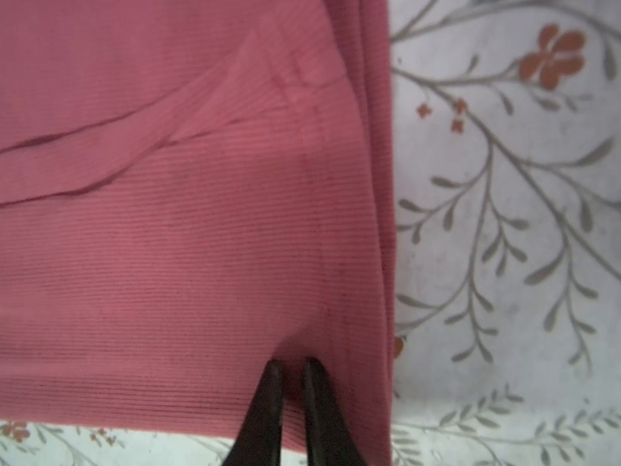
The distance separating the surface at x=270, y=155 and the surface at x=61, y=152 is roughly 7 centimetres.
Between the surface at x=529, y=283 and the surface at x=113, y=343, the distance is 15 centimetres.
The distance between the lens and the surface at x=270, y=155 is 8 centimetres.
The direct distance between the surface at x=418, y=360 and the surface at x=387, y=266 works out to 4 centimetres.
The surface at x=529, y=283 appears at a camera distance of 9 centimetres.
In this image, the depth of the surface at x=233, y=33 is roughly 7 centimetres.
Measured from the camera, the surface at x=387, y=266 is 9 centimetres away.
The camera is separated from the surface at x=113, y=343 by 10 centimetres.
